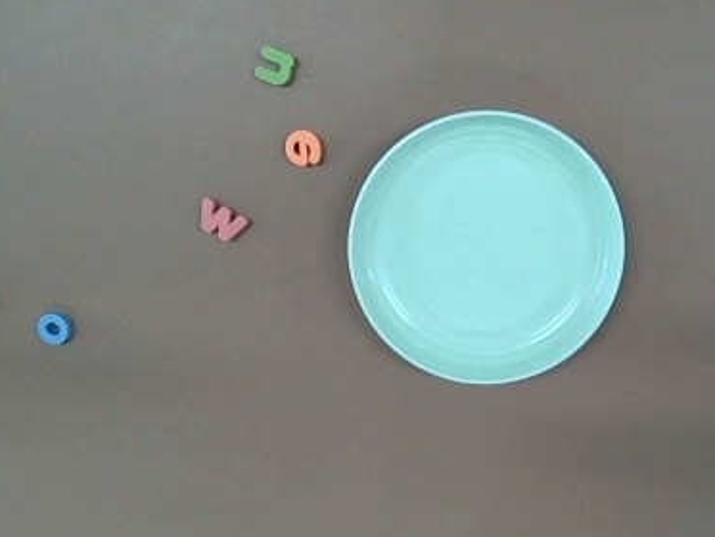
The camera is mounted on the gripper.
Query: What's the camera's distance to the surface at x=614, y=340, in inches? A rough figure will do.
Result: ~22in
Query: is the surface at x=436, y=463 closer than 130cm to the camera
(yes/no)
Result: yes
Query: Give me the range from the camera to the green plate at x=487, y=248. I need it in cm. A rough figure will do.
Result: ~55cm
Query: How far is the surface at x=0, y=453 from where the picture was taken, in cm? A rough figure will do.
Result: ~65cm
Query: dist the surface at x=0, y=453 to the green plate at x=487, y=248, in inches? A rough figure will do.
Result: ~17in
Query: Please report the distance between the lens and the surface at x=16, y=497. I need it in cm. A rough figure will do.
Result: ~66cm
